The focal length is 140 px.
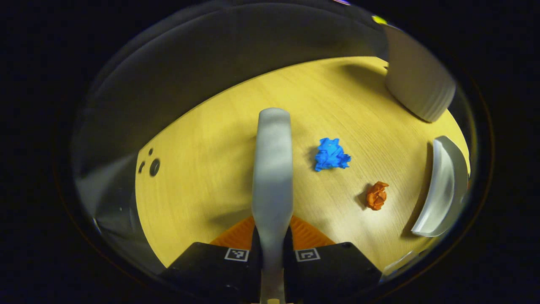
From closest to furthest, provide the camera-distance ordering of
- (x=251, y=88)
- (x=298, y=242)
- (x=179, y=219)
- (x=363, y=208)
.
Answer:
(x=298, y=242) < (x=363, y=208) < (x=179, y=219) < (x=251, y=88)

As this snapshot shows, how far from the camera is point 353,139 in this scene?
0.18m

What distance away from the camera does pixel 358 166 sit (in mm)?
164

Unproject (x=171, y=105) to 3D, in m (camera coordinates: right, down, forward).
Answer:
(-0.250, -0.142, 0.256)

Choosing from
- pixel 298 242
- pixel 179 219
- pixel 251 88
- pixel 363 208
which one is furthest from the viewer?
pixel 251 88

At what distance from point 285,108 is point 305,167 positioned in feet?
0.44

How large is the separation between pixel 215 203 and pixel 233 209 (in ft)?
0.11

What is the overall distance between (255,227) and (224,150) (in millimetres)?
160

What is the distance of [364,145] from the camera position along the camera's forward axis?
0.17 m

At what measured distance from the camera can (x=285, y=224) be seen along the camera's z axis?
0.11m

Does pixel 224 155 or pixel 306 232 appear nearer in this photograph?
pixel 306 232

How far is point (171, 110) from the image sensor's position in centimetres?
27.2

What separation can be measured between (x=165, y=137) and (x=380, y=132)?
520 mm

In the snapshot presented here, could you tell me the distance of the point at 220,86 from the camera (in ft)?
0.94

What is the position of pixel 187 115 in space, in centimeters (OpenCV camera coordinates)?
(-23.0, -12.8, 31.8)

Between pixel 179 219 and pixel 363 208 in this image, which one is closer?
pixel 363 208

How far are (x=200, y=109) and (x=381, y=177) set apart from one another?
1.393 feet

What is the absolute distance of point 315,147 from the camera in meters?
0.20

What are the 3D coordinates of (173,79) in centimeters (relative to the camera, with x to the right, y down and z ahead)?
(-21.1, -18.9, 19.6)

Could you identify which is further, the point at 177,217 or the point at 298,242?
the point at 177,217

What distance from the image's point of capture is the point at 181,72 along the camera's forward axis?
0.628 feet

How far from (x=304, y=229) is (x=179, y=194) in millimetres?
240

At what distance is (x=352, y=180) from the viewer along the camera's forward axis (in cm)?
15.9
